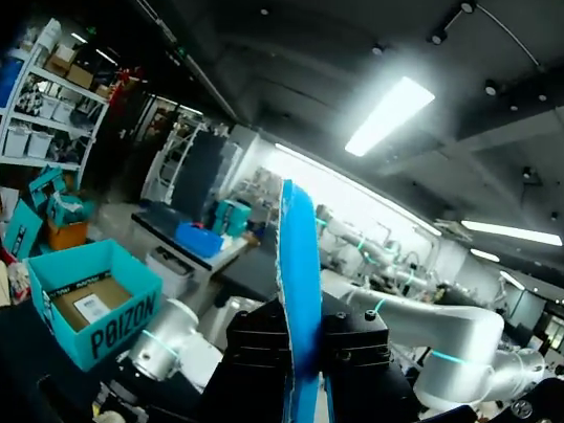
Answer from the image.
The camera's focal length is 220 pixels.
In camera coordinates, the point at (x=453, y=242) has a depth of 222.8 in.
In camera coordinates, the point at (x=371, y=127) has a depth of 91.6 in.
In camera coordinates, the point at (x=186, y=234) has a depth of 57.3 in.
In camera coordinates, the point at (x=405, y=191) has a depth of 220.3 in.
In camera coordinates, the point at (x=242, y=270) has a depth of 57.2 in.
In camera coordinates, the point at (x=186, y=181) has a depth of 70.4 in.
